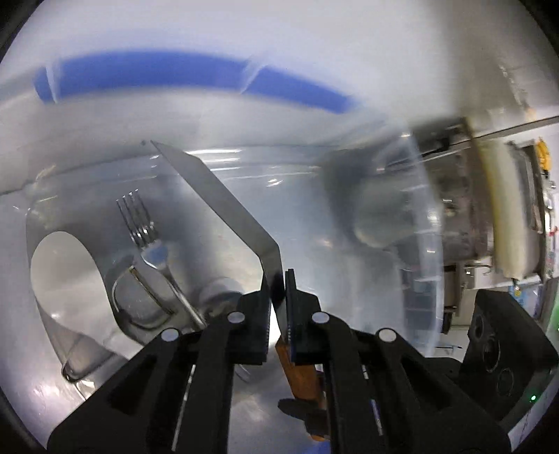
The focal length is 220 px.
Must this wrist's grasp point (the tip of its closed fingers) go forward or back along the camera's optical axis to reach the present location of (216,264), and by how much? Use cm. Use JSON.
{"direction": "forward", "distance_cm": 6.1}

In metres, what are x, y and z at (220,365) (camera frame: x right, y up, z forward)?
(-0.018, -0.041, 0.051)

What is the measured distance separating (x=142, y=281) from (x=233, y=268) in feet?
0.291

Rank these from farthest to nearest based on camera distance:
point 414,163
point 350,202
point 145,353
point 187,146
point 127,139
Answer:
point 350,202, point 414,163, point 187,146, point 127,139, point 145,353

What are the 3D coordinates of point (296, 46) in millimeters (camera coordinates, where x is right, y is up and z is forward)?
(10, 115, 101)

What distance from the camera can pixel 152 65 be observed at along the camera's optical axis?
0.078 metres

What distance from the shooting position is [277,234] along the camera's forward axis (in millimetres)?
239

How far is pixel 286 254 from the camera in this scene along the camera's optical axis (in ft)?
0.791

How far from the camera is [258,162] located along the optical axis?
0.238m

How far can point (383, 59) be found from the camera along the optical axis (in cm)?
12.4

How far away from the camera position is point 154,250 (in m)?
0.158

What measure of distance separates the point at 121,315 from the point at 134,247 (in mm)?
61

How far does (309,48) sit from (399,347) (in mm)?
168

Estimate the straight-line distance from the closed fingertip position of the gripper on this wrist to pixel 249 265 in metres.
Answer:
0.088

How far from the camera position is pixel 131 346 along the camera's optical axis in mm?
126

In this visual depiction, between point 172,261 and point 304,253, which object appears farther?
point 304,253

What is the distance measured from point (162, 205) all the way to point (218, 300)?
101 mm

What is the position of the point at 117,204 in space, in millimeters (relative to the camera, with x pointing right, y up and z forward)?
(-139, 18, 142)

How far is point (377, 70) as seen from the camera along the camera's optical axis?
140 mm

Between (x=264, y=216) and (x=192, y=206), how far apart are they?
79 millimetres

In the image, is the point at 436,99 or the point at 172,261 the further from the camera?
the point at 436,99

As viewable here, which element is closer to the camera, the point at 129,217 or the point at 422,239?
the point at 129,217

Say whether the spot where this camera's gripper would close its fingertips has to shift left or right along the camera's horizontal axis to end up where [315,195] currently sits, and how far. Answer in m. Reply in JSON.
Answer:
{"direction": "right", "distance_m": 0.046}

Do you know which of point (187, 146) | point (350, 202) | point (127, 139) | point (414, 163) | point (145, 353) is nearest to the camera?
point (145, 353)

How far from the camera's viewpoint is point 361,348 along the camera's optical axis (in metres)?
0.063

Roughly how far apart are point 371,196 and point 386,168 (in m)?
0.049

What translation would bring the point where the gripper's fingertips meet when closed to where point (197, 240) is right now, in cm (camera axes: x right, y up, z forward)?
(-7.6, 2.2, 5.3)
